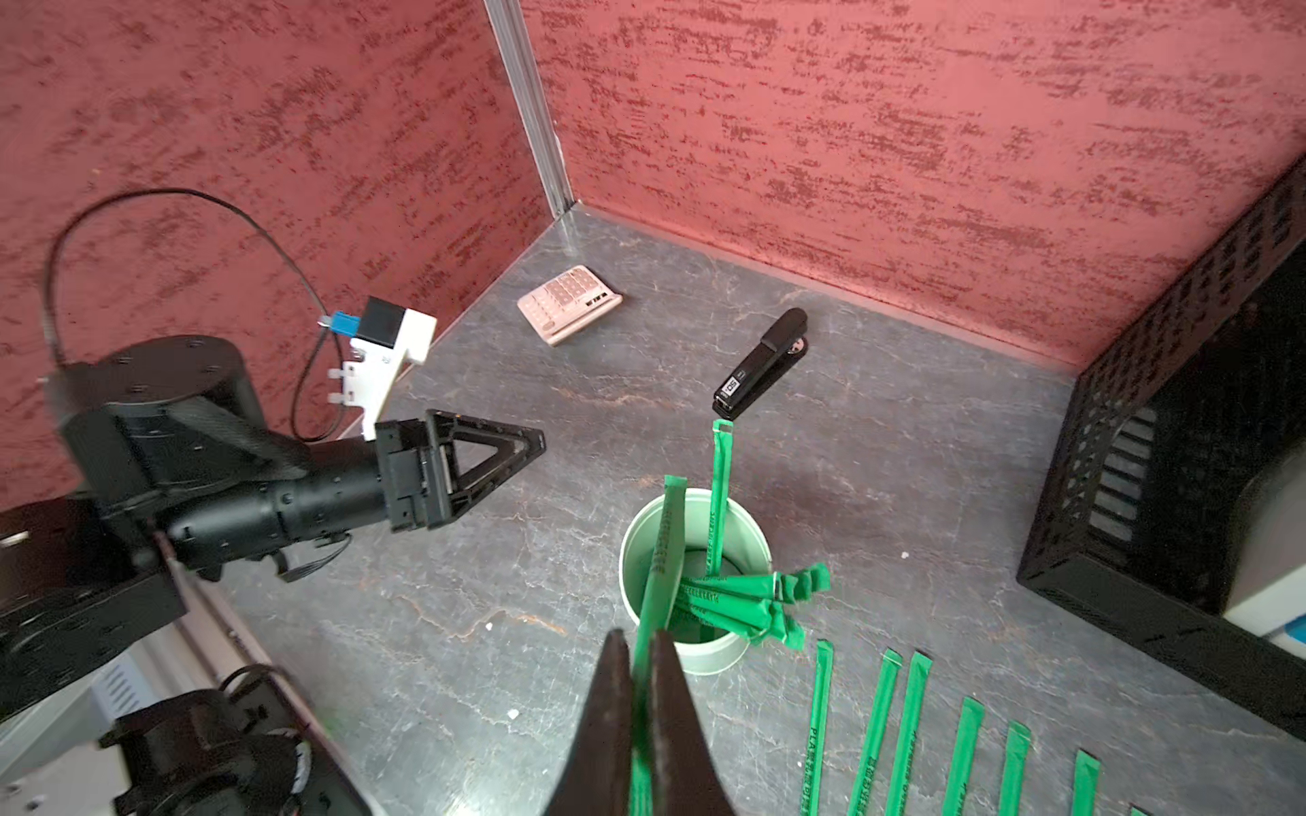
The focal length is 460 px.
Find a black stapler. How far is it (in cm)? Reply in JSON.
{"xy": [782, 347], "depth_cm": 54.0}
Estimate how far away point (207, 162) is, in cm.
45.6
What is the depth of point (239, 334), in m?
0.531
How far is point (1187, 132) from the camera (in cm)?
36.3
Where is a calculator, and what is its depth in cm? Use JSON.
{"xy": [573, 298], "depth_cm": 67.0}
